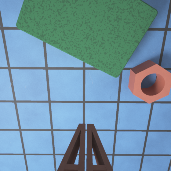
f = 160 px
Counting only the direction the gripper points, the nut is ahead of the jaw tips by 91 mm.
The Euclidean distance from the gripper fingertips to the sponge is 89 mm.
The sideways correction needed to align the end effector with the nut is 76 mm right.
